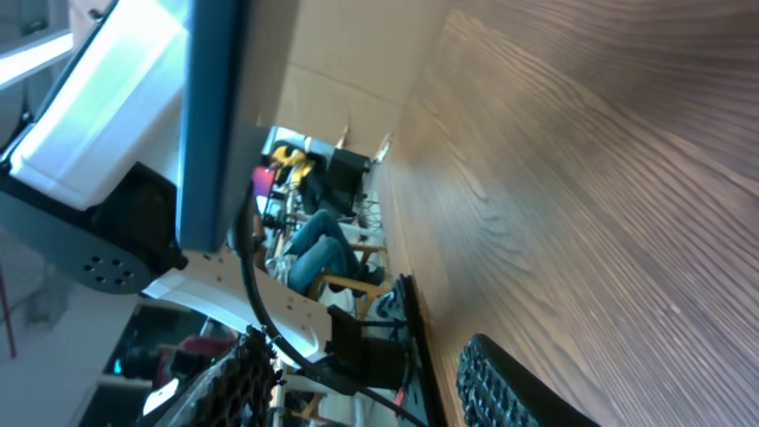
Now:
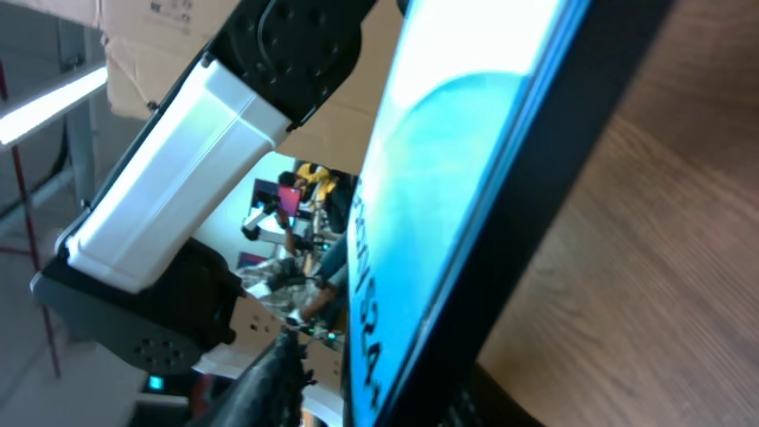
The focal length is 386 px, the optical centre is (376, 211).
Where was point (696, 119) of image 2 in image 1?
[621, 68]
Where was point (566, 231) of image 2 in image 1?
[511, 180]
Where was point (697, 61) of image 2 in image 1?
[626, 17]
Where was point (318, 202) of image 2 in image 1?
[293, 183]
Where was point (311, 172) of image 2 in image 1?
[287, 155]
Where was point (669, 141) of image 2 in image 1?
[599, 90]
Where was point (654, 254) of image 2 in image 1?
[580, 190]
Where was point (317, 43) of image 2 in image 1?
moved
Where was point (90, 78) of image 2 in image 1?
[55, 44]
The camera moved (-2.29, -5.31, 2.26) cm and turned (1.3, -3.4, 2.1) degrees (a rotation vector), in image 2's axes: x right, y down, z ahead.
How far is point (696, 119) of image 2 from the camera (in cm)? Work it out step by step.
In image 1: (621, 68)
Lens distortion: small
Without the rotation = (621, 68) rotated by (-1.3, 3.4, -2.1) degrees = (647, 63)
Disparity in y = 63 − 119 = -56 px
Pixels from centre = 63 − 211 = -148 px
Depth = (focal length × move down − pixels from centre × move ahead) ÷ disparity = (386 × (-5.31) − (-148) × 2.26) ÷ (-56) = (-2049.66 − (-334.48)) ÷ (-56) = -1715.18 ÷ (-56) = 30.6 cm
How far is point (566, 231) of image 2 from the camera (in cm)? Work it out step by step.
In image 1: (511, 180)
Lens distortion: small
Without the rotation = (511, 180) rotated by (-1.3, 3.4, -2.1) degrees = (536, 183)
Disparity in y = 183 − 231 = -48 px
Pixels from centre = 183 − 211 = -28 px
Depth = (focal length × move down − pixels from centre × move ahead) ÷ disparity = (386 × (-5.31) − (-28) × 2.26) ÷ (-48) = (-2049.66 − (-63.28)) ÷ (-48) = -1986.38 ÷ (-48) = 41.4 cm
